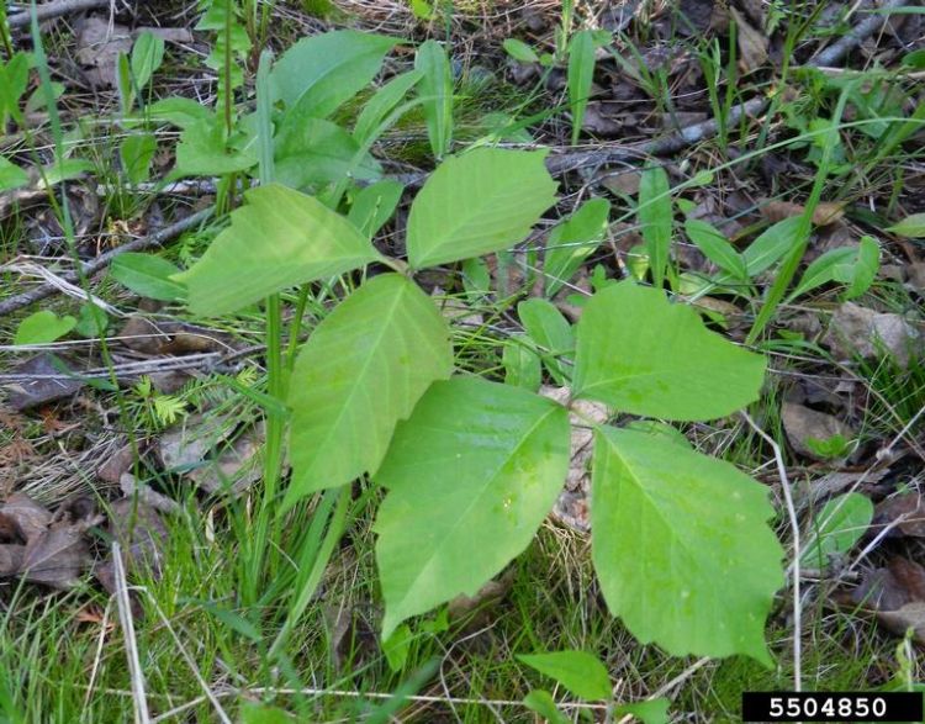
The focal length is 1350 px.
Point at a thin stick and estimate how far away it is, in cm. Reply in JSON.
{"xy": [794, 550], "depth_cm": 58.9}
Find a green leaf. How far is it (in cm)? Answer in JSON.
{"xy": [464, 491], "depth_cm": 52.6}
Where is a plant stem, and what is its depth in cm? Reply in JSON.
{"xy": [270, 365], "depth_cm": 59.9}
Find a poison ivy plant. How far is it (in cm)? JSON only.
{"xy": [493, 429], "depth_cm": 53.8}
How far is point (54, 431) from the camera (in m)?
0.717
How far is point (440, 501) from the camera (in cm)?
52.5
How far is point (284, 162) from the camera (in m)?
0.729
